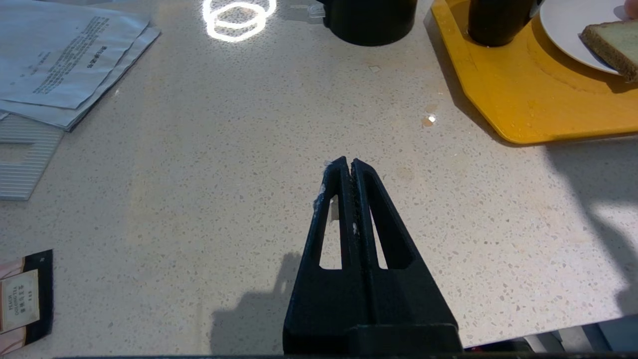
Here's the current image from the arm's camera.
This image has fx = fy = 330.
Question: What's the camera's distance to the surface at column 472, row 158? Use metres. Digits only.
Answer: 0.379

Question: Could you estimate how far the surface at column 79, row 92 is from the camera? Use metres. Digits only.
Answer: 0.455

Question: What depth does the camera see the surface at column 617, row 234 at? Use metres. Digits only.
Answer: 0.330

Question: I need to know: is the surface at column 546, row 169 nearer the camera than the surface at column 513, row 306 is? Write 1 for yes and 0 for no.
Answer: 0

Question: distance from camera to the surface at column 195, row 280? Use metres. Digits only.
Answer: 0.328

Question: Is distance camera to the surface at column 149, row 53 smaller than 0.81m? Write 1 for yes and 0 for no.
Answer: 1

